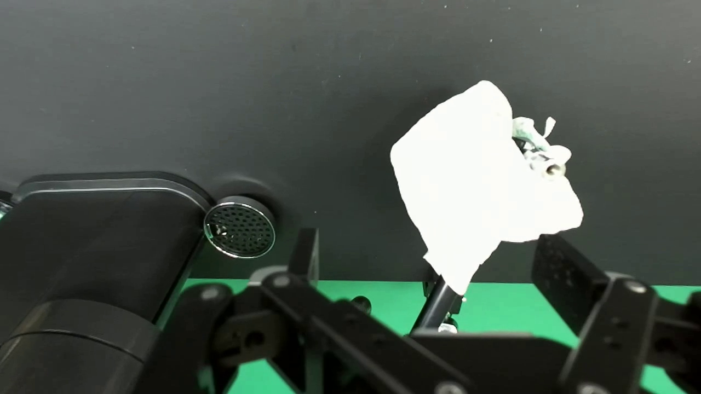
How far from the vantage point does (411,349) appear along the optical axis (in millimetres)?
81

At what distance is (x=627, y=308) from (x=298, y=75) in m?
0.377

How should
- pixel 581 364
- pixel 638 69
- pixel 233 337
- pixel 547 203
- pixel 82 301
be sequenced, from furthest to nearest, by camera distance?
pixel 638 69
pixel 82 301
pixel 547 203
pixel 233 337
pixel 581 364

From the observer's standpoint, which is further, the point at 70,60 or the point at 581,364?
the point at 70,60

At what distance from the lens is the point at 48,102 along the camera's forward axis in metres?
0.450

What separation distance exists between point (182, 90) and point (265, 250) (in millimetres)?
215

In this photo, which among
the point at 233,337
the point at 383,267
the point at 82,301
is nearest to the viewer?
the point at 233,337

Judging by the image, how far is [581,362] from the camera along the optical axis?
7.7 cm

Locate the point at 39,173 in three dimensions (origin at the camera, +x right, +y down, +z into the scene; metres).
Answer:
(-0.397, -0.032, 0.509)

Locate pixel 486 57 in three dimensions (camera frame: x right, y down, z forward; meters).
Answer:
(0.132, -0.141, 0.400)

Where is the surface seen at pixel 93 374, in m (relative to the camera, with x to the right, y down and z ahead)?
(-0.198, 0.135, 0.308)

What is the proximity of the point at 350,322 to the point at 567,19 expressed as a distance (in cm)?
40.1

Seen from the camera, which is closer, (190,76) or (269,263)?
(190,76)

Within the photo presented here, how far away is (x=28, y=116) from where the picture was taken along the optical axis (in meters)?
0.462

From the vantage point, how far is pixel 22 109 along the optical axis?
0.457 m

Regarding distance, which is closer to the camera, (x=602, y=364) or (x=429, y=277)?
(x=602, y=364)

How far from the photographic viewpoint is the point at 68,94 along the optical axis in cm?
44.5

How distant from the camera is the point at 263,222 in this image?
49.4 cm

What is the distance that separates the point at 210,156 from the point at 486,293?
427mm

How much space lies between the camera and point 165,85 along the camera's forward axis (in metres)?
0.433

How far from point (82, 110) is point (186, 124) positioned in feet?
0.381

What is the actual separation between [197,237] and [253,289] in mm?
411

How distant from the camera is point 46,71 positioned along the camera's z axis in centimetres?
43.0
